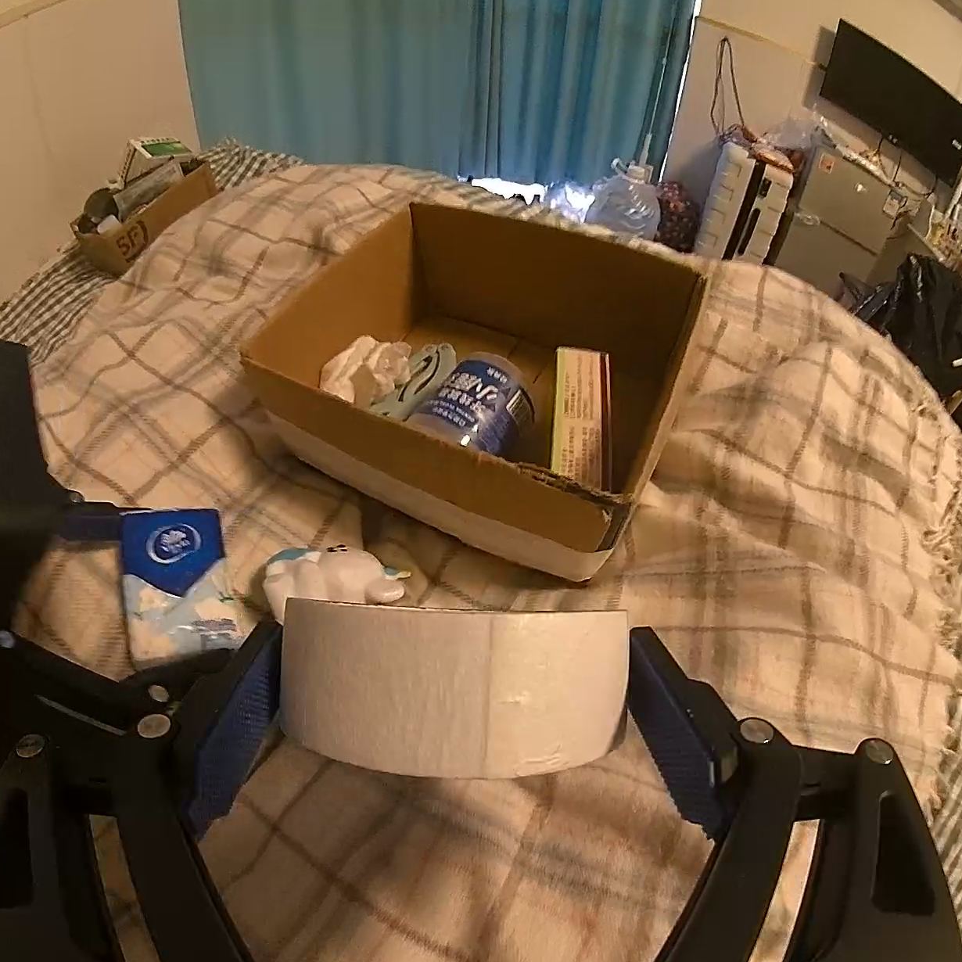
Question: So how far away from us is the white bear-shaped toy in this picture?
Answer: Approximately 22.7 centimetres

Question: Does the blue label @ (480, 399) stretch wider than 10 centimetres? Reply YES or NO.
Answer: NO

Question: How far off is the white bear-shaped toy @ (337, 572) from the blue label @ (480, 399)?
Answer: Approximately 12.7 centimetres

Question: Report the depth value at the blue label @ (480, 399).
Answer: Approximately 27.6 centimetres

